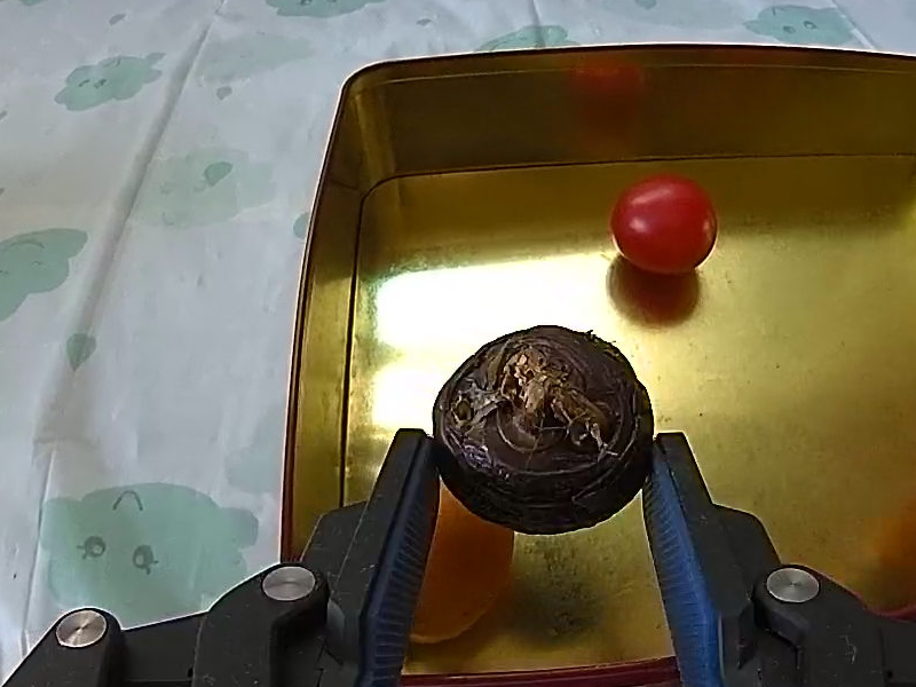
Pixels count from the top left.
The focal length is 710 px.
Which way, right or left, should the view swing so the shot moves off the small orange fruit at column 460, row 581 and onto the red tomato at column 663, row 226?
right
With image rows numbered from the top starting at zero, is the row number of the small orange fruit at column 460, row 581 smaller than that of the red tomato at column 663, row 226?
no
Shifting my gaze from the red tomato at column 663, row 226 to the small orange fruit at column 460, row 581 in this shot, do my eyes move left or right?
left
